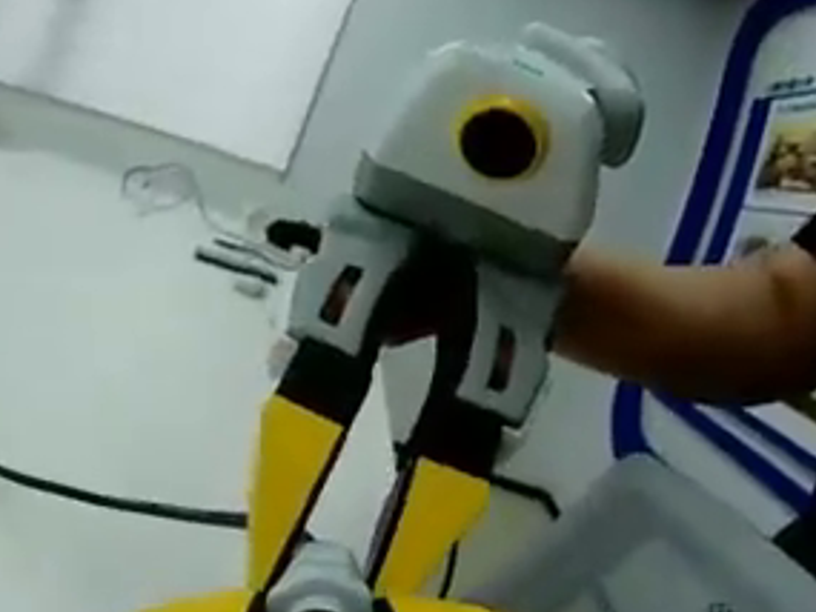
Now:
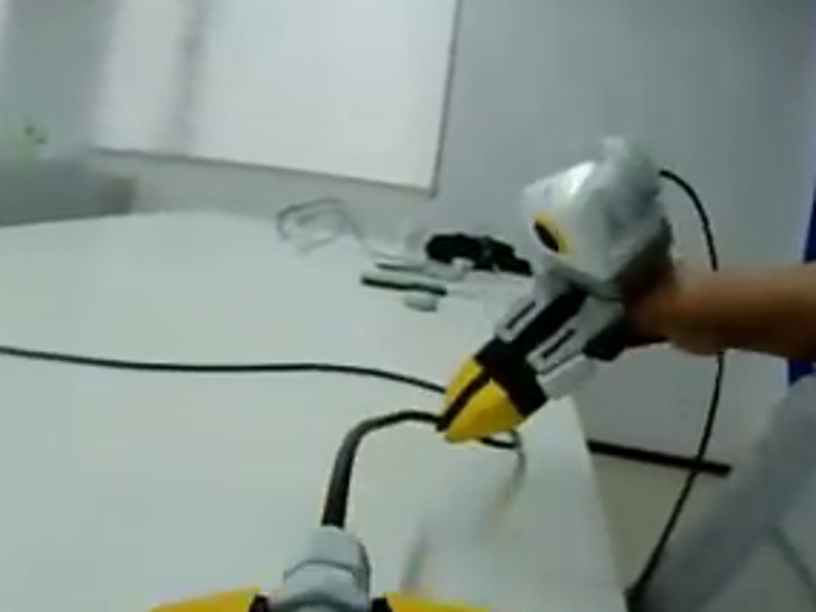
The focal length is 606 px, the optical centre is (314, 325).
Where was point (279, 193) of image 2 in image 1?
[132, 150]
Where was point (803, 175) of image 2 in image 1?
[661, 227]
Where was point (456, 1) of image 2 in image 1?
out of view
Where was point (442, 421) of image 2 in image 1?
moved
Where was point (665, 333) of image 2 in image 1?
moved
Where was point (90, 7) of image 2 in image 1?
out of view
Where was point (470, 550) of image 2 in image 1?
hidden
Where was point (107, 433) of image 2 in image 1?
out of view
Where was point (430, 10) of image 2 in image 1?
out of view
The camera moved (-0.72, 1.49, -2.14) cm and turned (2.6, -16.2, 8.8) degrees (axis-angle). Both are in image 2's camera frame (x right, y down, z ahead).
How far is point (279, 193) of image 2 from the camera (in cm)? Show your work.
Match in image 1: (132, 150)
Lens distortion: too large to triangulate
Depth ≈ 272.2 cm
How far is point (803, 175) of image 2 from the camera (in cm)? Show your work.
Match in image 1: (661, 227)
Lens distortion: too large to triangulate
Depth ≈ 190.4 cm
